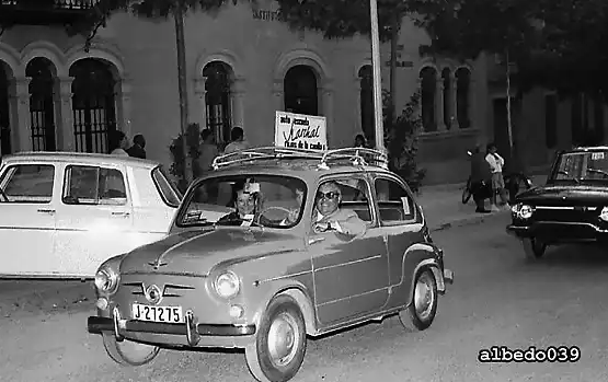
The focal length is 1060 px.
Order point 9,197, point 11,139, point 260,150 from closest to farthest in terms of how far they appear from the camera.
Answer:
point 260,150, point 9,197, point 11,139

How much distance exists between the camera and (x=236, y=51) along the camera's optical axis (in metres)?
23.6

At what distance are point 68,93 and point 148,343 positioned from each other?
13.5 meters

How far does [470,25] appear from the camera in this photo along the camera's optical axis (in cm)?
2766

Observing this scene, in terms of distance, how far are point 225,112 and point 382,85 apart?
18.9ft

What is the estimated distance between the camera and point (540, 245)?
14.6 meters

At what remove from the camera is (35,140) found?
2012 centimetres

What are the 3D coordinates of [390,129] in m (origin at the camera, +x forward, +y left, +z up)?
(22.96, -1.87, 1.33)

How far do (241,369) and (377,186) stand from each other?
238cm

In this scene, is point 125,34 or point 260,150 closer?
point 260,150

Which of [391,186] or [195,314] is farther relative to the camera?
[391,186]

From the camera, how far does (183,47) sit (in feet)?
58.3

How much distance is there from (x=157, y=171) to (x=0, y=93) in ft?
28.2

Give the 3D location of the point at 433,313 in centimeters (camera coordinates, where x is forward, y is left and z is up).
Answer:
(964, -118, -112)

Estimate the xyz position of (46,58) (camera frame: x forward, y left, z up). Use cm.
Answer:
(1998, 487, 251)

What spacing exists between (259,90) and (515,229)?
11.4 metres

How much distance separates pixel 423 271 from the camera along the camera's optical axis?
9574 mm

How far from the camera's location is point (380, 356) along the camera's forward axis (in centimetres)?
852

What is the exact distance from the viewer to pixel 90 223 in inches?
447

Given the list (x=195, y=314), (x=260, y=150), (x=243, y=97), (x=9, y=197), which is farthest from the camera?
(x=243, y=97)

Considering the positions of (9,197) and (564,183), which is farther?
(564,183)

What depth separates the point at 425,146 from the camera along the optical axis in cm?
2962

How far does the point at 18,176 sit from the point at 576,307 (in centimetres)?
613
